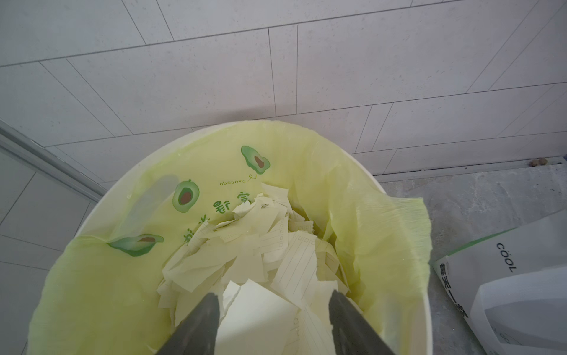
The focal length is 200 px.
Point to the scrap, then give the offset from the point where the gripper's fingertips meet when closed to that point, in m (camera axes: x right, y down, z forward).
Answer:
(260, 310), offset (-0.014, 0.058, 0.089)

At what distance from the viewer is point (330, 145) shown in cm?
17.5

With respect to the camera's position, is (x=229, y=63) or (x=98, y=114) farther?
(x=98, y=114)

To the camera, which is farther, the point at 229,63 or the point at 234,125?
the point at 229,63

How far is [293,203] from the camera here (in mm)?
279

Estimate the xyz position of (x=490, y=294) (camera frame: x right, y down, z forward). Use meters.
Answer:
(0.261, 0.123, 0.239)

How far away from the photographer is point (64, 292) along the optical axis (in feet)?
0.477

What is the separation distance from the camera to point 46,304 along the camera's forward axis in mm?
135

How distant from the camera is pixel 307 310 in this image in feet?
0.603

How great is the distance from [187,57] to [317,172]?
0.779 feet

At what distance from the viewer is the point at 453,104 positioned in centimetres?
34.9

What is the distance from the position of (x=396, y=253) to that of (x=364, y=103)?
28.0 centimetres

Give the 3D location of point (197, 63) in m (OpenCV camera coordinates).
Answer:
(-0.110, -0.161, 0.279)

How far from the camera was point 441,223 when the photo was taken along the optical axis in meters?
0.427

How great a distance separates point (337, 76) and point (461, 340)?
45.9 cm

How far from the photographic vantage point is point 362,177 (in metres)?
0.156

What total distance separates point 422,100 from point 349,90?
134mm

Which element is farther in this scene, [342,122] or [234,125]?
[342,122]
